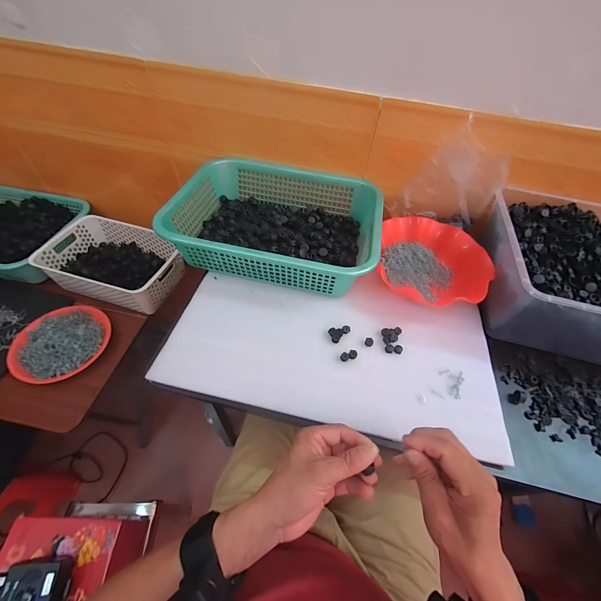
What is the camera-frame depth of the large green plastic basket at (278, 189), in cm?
56.8
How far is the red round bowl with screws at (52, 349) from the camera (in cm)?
64.1
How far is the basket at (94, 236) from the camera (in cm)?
75.3
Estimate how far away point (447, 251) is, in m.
0.526
